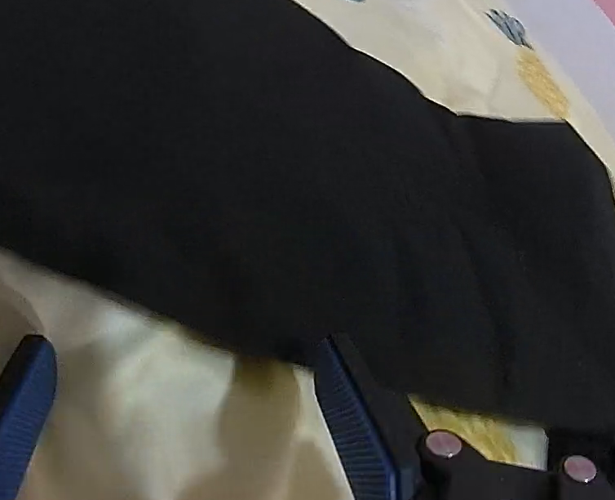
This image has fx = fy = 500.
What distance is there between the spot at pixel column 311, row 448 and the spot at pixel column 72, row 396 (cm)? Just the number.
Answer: 6.7
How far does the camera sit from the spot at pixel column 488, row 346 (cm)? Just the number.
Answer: 19.7
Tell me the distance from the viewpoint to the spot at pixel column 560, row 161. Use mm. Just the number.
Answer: 272
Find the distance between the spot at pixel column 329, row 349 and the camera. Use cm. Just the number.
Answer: 10.9
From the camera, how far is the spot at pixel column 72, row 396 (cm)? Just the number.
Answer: 9.9
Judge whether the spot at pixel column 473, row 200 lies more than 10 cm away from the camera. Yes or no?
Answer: yes
